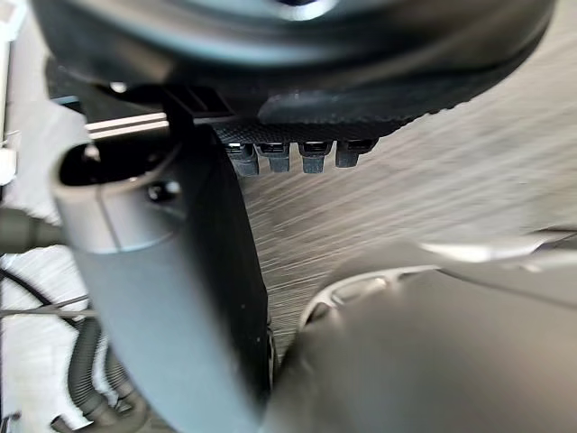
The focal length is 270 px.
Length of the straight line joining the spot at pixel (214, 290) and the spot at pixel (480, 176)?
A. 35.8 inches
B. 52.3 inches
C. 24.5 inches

C

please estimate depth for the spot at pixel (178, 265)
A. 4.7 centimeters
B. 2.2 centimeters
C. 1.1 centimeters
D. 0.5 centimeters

A

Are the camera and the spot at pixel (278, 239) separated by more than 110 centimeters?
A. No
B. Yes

A

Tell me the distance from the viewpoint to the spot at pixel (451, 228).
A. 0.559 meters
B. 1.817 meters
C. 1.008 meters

A

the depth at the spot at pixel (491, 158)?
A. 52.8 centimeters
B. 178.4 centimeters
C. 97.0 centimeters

A

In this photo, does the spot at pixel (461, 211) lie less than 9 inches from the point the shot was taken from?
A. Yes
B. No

B

